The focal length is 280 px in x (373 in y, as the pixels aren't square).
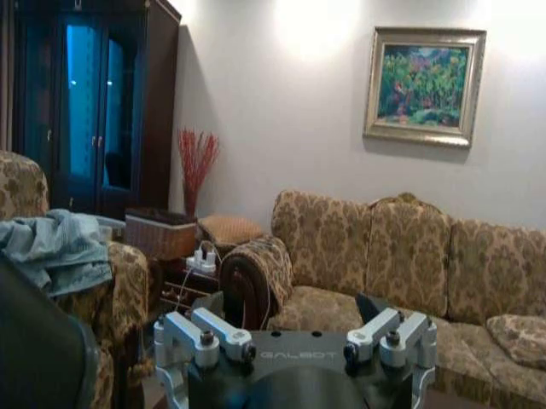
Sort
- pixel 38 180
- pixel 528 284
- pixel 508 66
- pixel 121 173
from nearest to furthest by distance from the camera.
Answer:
pixel 38 180, pixel 528 284, pixel 508 66, pixel 121 173

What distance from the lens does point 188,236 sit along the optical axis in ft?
6.660

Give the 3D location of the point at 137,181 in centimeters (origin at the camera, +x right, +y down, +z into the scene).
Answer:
(-120.5, -17.0, 239.7)

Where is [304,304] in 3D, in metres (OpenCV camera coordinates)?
(0.170, 0.444, 1.673)

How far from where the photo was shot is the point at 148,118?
7.922 feet

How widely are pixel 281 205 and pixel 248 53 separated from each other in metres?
1.139

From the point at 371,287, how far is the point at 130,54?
2.443 meters

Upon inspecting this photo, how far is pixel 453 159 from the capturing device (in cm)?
214.3

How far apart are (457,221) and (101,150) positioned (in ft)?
9.608

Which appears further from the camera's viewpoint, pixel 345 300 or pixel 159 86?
pixel 159 86

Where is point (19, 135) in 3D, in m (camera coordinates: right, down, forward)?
(-2.523, -0.527, 2.697)

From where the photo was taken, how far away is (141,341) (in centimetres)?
118.5

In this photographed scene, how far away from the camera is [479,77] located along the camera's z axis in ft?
6.724

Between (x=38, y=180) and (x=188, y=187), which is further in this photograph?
(x=188, y=187)

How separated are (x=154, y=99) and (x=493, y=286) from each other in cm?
281.4

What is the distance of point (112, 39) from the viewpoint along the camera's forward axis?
2.420 m

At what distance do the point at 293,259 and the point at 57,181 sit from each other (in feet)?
7.659

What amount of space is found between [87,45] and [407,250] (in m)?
3.004

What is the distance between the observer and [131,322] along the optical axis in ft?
3.708

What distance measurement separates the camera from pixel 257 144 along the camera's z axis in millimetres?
2532

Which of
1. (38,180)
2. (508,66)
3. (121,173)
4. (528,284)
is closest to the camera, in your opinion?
(38,180)

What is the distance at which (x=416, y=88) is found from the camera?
2.191 metres

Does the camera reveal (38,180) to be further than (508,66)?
No
